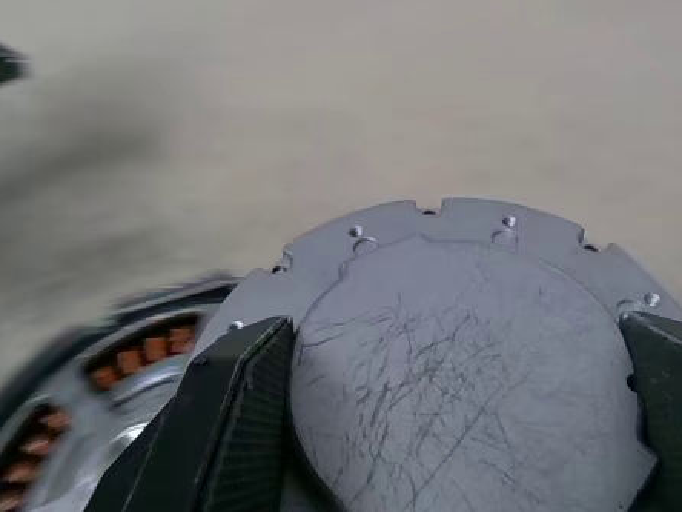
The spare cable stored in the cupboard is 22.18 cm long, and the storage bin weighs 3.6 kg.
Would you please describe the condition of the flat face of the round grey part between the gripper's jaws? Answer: Scratched and scuffed
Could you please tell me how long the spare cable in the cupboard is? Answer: 22.18 cm
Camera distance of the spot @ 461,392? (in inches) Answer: I'd say 3.6 in.
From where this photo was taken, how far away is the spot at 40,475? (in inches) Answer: 4.9 in.
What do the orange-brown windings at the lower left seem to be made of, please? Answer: Copper wire
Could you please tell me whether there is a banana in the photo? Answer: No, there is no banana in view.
